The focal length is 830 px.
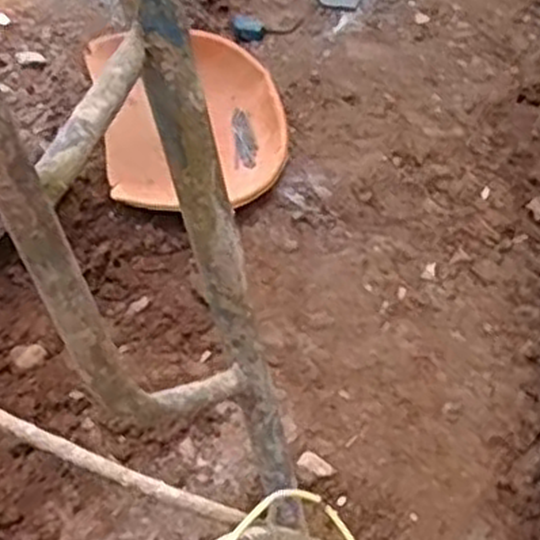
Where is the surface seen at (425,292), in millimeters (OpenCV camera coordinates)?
(318, 46, 1684)

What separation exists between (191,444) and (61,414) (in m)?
0.259

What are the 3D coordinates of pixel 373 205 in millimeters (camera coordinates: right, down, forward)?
(235, -145, 1862)

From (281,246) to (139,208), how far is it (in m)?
0.307

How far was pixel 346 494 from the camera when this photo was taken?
1358mm

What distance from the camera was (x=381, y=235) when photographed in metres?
1.799

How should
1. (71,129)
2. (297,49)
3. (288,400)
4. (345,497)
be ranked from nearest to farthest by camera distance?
1. (71,129)
2. (345,497)
3. (288,400)
4. (297,49)

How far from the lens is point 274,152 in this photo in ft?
6.242

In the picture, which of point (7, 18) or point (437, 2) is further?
point (437, 2)

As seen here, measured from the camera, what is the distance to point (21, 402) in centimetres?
156.7

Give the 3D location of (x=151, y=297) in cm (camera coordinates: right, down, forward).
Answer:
(-23.2, 5.4, 167.9)

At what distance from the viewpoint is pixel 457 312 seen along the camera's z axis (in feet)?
5.382

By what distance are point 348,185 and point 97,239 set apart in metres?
0.564

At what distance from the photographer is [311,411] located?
1.490 meters

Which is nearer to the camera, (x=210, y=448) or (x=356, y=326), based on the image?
(x=210, y=448)

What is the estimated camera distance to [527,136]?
1.987 m

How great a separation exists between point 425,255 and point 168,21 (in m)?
1.260

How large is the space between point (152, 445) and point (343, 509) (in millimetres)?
351

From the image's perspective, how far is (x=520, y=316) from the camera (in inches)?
63.20

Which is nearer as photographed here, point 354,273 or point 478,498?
point 478,498

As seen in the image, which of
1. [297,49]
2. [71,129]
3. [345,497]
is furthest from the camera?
[297,49]

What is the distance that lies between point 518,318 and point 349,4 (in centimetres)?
114.2

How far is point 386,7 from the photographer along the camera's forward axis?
7.867ft
